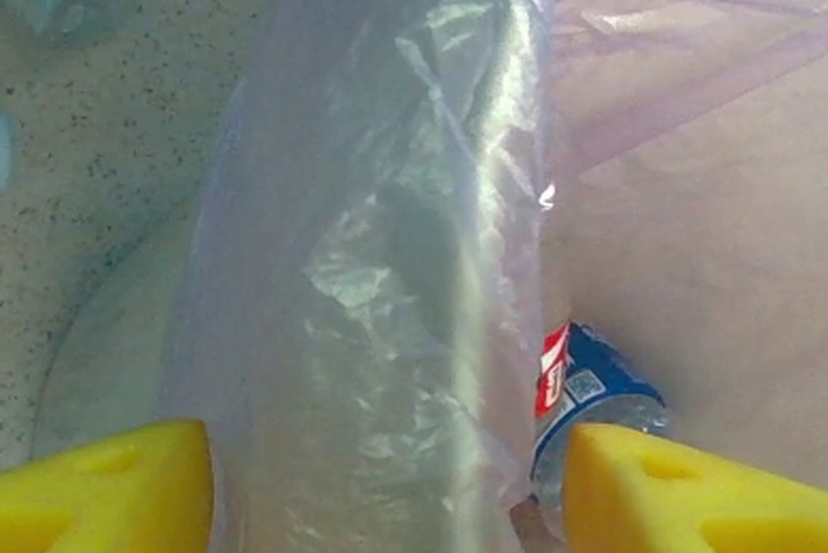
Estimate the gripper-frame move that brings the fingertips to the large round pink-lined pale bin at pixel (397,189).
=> right: 1mm, up: 41mm, back: 9mm
